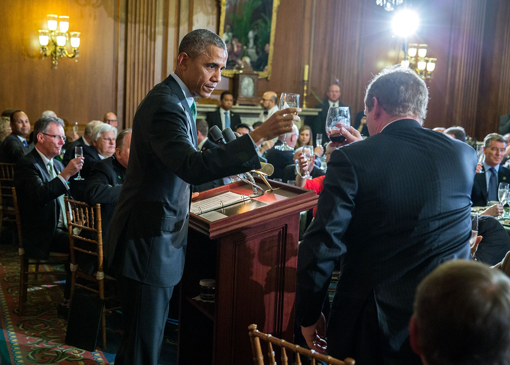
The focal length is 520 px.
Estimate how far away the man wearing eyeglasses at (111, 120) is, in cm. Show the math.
Opposite edges: (112, 112), (112, 126)
True span: about 20.5 cm
Apparent span = 126 - 112 = 14 px
Distance from the camera = focal length * true span / apparent span = 520 * 20.5 / 14 = 761.4 cm
